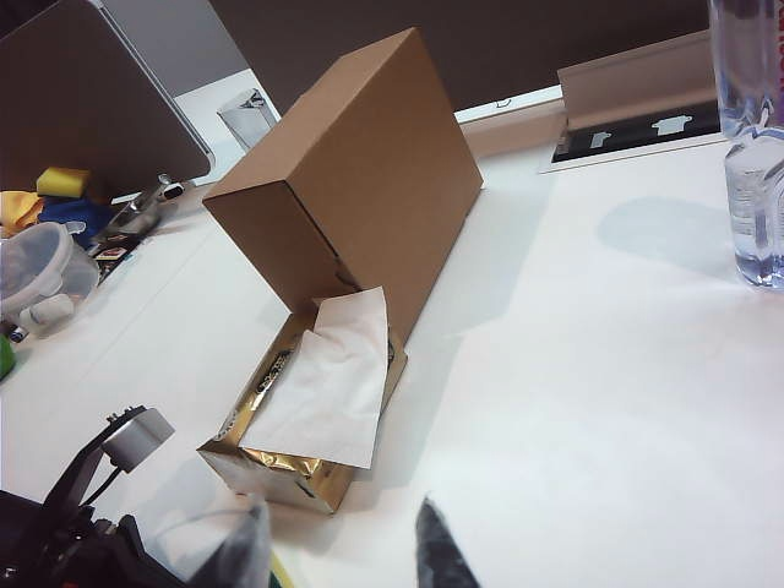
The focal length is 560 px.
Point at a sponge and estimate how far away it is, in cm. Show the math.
Position in the image: (64, 183)
Edges: (62, 197), (64, 167)
Span in the image = √((64 − 62)² + (197 − 167)²) = 30 px
Actual span ≈ 5.4 cm
Distance = focal length × actual span ÷ span in the image = 560 × 5.4 ÷ 30 = 100.8 cm
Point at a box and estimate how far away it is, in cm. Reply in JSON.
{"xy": [352, 199], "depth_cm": 40.9}
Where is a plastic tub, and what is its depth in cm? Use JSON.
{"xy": [47, 272], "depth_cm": 79.7}
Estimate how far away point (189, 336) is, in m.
0.639
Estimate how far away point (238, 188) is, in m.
0.391
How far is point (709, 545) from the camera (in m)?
0.265
